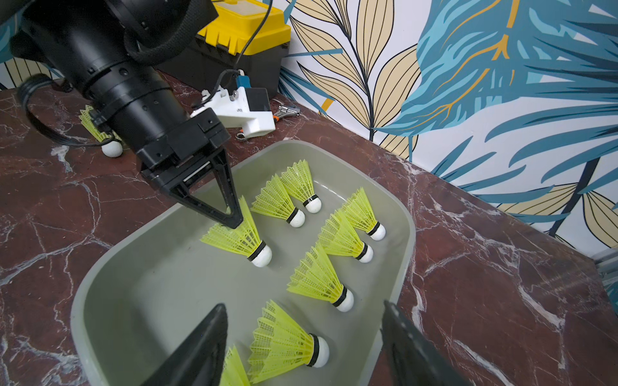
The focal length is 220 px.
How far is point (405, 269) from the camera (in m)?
0.26
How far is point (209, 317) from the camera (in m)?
0.08
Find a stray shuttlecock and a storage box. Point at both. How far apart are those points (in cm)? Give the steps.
Stray shuttlecock: at (111, 147), depth ≈ 35.1 cm
Storage box: at (160, 293), depth ≈ 24.8 cm
Offset across the image ≈ 22.8 cm
Depth offset = 35.1 - 24.8 = 10.3 cm
Distance = √(offset across the image² + depth offset²) = √(22.8² + 10.3²) = 25.0 cm
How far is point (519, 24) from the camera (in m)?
0.36
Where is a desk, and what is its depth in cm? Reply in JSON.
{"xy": [50, 206], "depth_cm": 29.2}
